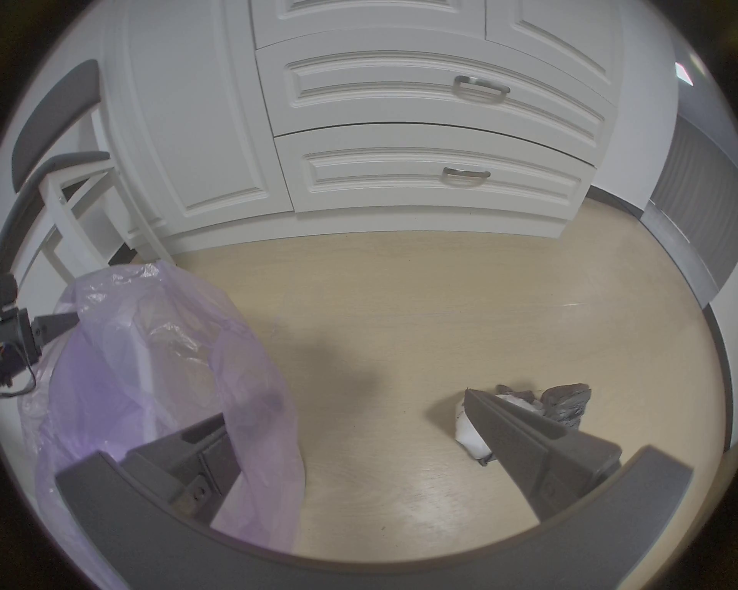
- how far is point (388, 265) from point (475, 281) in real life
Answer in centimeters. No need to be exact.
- About 19 centimeters.
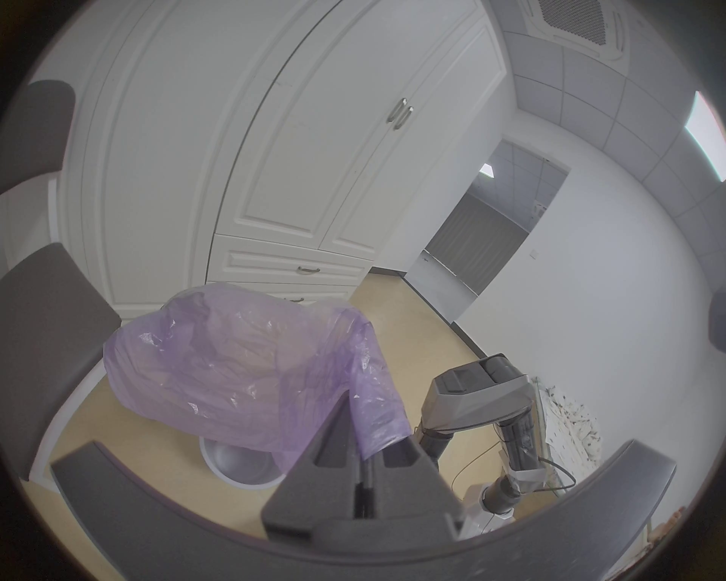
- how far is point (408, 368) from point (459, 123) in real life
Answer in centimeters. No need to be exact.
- About 142 centimeters.
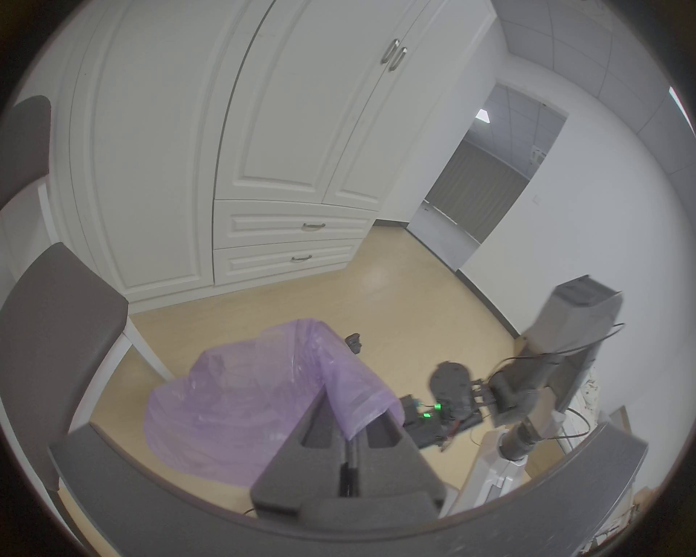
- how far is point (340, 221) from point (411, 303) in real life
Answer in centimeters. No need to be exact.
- About 80 centimeters.
